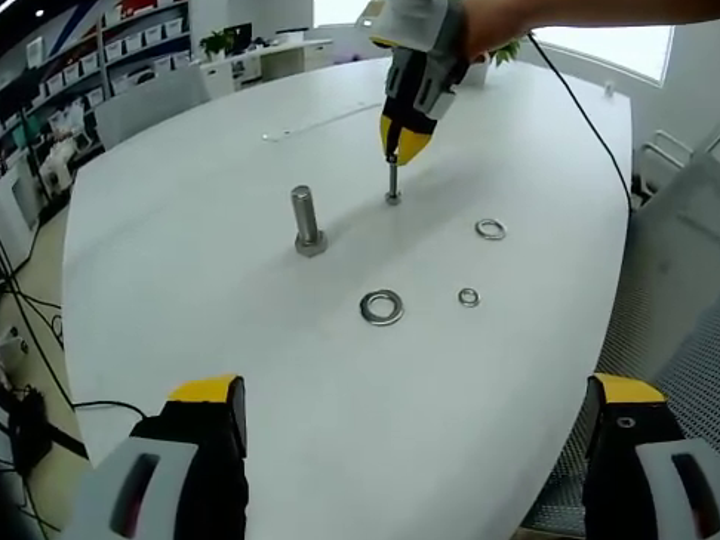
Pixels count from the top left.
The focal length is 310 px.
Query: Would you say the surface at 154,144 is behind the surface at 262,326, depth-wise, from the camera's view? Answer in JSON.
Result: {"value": true}
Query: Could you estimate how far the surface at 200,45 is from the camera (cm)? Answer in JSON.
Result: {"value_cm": 221.3}
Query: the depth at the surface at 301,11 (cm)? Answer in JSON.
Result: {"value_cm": 305.1}
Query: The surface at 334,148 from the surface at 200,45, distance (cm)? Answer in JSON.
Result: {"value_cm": 307.8}
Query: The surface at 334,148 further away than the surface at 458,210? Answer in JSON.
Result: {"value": true}
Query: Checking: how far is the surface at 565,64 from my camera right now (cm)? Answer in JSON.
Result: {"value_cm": 169.3}
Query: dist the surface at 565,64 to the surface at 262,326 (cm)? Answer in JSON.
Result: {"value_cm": 278.0}
